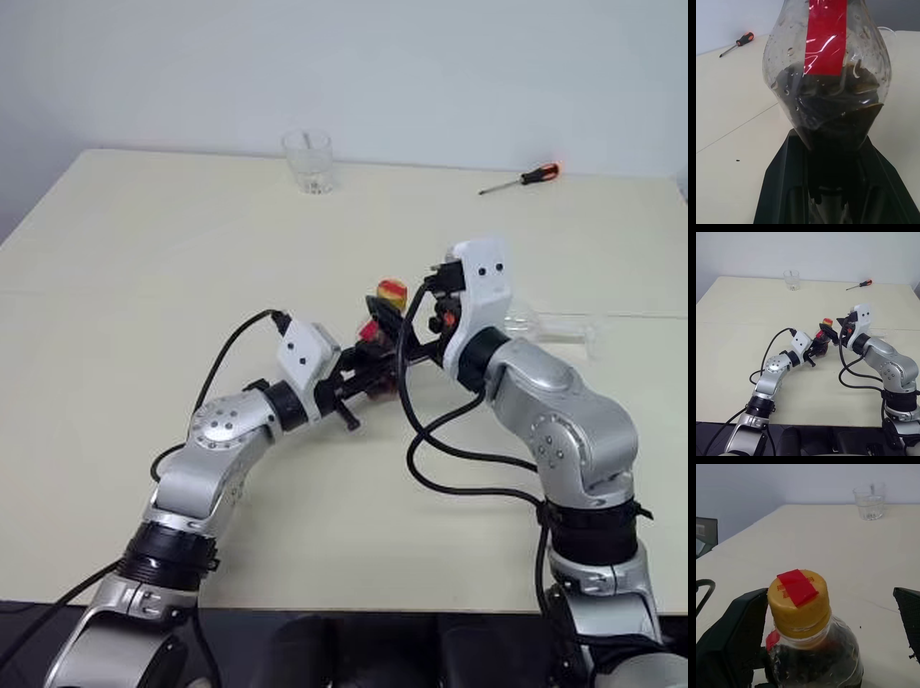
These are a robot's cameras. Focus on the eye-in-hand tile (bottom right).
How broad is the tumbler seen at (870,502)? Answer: 7.9 cm or so.
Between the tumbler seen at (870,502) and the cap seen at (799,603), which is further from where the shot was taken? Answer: The tumbler is further.
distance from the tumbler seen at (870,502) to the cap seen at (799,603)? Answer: approx 47.7 cm
